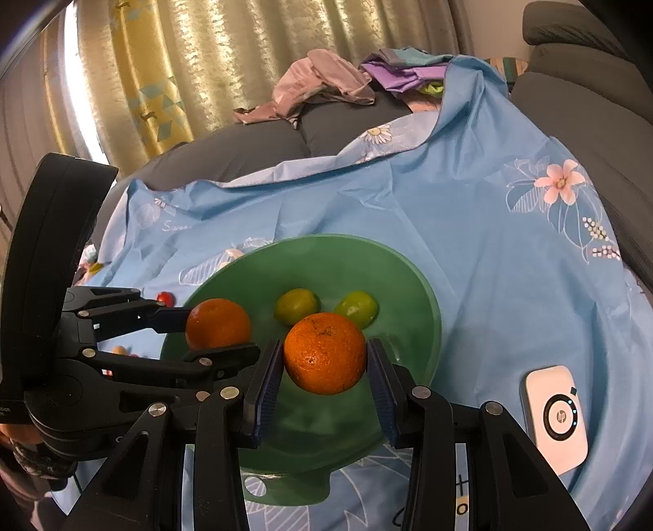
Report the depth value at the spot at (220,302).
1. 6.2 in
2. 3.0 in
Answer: 1
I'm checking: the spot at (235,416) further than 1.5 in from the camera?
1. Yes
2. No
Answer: 1
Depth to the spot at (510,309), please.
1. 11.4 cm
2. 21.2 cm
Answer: 2
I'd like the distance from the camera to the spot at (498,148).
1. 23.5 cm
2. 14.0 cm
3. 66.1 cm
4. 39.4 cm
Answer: 4
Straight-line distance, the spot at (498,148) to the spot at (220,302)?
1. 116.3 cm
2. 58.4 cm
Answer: 2
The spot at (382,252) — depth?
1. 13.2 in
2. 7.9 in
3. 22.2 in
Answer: 2
